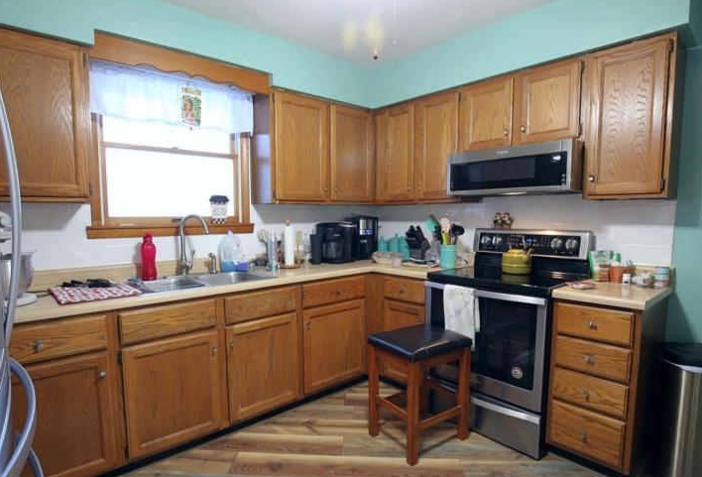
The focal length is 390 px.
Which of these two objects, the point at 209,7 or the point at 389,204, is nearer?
the point at 209,7

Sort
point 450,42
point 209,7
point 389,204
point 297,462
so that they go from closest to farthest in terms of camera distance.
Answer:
point 297,462 < point 209,7 < point 450,42 < point 389,204

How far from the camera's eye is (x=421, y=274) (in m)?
2.60

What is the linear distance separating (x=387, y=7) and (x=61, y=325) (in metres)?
2.38

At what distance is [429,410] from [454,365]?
42cm

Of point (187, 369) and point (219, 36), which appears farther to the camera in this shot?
point (219, 36)

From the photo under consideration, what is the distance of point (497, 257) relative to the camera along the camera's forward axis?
9.18 feet

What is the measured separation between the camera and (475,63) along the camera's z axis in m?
2.72

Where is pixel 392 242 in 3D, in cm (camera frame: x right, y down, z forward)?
(36, 4, 347)

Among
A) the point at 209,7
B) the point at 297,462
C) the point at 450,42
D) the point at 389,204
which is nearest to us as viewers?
the point at 297,462

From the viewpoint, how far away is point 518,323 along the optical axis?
7.05 ft

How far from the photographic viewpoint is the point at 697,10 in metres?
2.08

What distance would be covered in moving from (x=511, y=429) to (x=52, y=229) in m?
2.73

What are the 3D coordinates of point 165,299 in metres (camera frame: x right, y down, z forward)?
(-0.91, 0.30, 1.88)

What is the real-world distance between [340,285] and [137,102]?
1.71 metres

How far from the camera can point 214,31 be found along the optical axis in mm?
2470

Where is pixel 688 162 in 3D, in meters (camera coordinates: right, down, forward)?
(1.80, -0.40, 2.21)

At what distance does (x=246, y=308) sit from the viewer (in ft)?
7.28

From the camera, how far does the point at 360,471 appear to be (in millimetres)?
1928

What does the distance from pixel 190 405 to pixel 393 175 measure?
225 centimetres

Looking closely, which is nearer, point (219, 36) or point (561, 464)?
point (561, 464)

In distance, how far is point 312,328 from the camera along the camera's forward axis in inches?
101

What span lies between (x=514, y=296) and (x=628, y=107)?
1137mm
